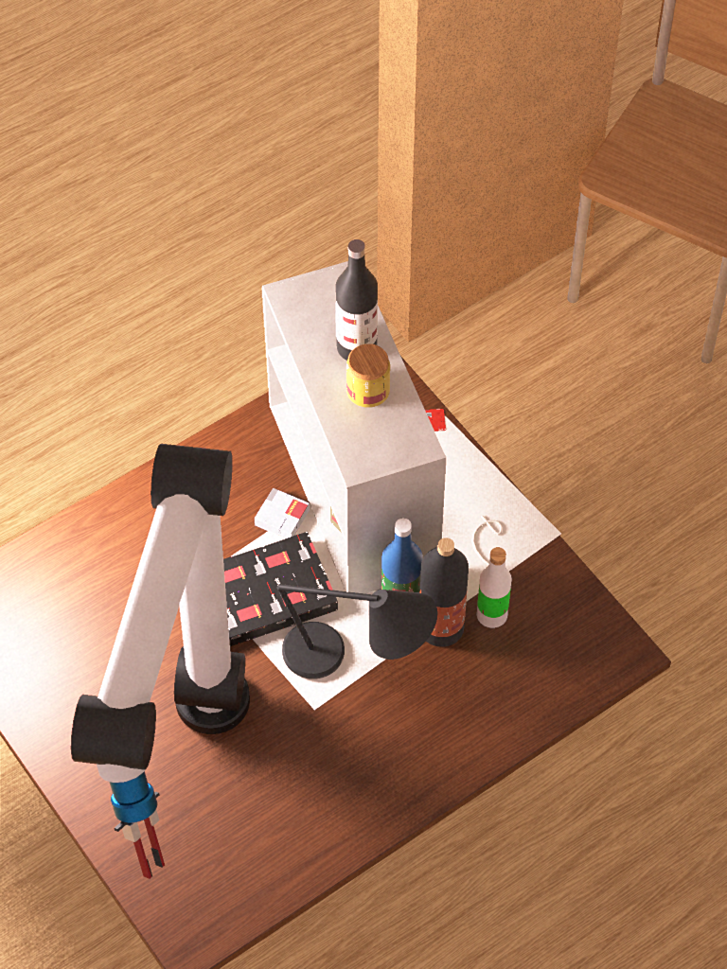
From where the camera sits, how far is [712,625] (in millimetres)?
5316

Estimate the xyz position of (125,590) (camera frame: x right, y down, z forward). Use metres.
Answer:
(-0.464, 0.206, 4.409)

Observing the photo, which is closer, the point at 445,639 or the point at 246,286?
the point at 445,639

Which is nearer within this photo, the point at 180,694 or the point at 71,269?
the point at 180,694

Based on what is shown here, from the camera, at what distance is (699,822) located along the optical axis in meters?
5.05

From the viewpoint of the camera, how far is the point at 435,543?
433.8 cm

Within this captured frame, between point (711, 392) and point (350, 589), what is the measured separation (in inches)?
64.55

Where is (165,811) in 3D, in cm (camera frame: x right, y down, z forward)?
(-36.5, 60.2, 416.0)

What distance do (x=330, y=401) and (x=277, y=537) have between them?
0.42 meters

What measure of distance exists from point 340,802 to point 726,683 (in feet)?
4.56

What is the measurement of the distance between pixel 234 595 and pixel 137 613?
2.504ft

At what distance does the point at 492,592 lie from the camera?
424.9 cm

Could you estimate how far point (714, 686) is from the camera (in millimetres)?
5231

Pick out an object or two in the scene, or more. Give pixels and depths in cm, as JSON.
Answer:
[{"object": "bottle", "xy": [356, 303], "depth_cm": 404.2}]

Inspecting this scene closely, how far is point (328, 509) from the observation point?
449.8 cm

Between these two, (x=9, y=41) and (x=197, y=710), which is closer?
(x=197, y=710)

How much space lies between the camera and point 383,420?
13.548ft

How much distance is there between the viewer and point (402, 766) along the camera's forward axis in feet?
13.81
